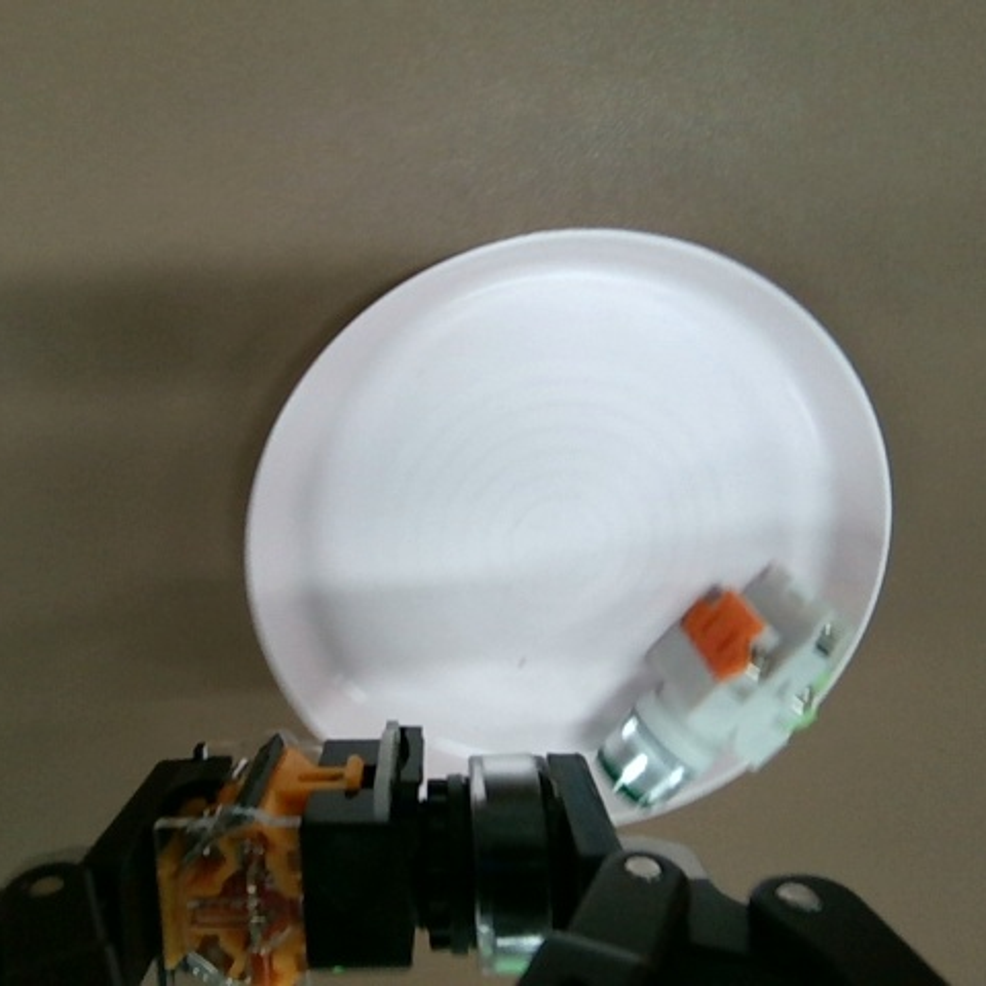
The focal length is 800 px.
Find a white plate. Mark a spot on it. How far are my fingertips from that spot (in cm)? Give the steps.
Where the fingertips would meet: pixel (369, 785), depth ≈ 16.4 cm
White plate: pixel (574, 430), depth ≈ 23.2 cm
Ahead = object depth - fingertip depth = 23.2 - 16.4 = 6.8 cm
Right of the fingertips ≈ 5.5 cm
Down from the fingertips ≈ -7.9 cm
Straight-line distance = sqrt(ahead^2 + right^2 + down^2) = sqrt(6.8^2 + 5.5^2 + (-7.9)^2) = 11.8 cm
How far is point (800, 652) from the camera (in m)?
0.217
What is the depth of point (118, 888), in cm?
11.6
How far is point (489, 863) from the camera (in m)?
0.124
